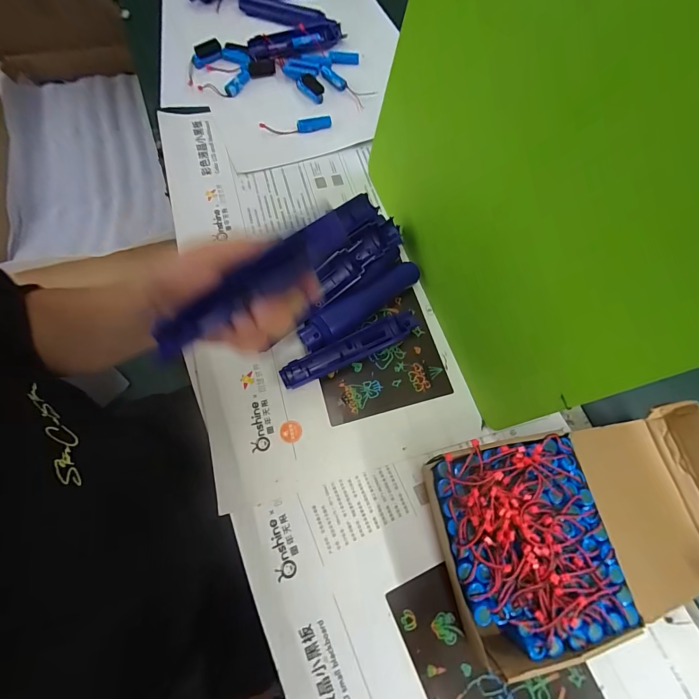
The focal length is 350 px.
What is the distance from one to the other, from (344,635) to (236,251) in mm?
339

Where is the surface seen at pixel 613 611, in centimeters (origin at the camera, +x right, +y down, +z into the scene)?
(21.9, 21.7, 28.8)

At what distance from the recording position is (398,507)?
1.162 feet

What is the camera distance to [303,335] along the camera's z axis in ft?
1.232

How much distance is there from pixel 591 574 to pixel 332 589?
0.224 m

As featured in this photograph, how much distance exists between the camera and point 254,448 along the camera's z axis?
358mm

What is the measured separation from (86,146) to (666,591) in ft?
3.425

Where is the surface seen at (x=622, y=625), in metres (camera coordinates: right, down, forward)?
(0.224, 0.227, 0.286)

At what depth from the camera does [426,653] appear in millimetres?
312

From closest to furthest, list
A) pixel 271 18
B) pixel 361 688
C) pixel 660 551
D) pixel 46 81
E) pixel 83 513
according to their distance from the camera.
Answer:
1. pixel 361 688
2. pixel 660 551
3. pixel 83 513
4. pixel 271 18
5. pixel 46 81

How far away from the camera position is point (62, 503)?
0.360m

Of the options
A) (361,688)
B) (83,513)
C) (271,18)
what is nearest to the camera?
(361,688)

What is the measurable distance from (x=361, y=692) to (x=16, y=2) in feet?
3.449

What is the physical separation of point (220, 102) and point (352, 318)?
396 mm

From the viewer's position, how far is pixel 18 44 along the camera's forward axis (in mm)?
616

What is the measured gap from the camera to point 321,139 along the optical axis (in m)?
0.508

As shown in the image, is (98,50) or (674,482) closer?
(674,482)

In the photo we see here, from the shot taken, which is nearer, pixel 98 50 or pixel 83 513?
pixel 83 513

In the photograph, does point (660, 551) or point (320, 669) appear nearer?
point (320, 669)

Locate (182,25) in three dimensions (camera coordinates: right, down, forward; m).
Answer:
(-0.294, -0.569, 0.610)

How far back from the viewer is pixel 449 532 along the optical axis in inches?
12.06

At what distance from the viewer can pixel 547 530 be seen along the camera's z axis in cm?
29.8

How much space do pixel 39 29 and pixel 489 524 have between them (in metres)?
0.999
